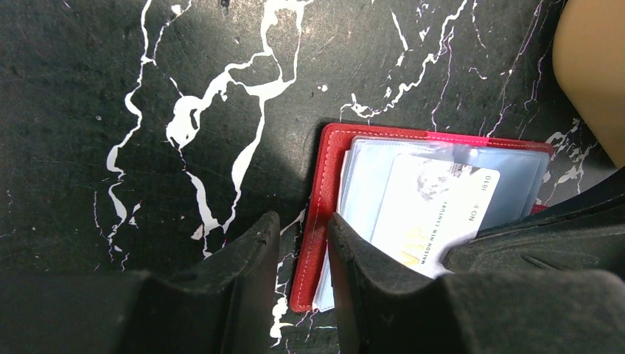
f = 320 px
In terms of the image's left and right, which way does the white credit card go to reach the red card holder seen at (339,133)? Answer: Left
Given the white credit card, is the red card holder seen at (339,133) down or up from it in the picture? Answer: Up
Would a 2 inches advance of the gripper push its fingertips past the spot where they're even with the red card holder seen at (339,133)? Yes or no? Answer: Yes
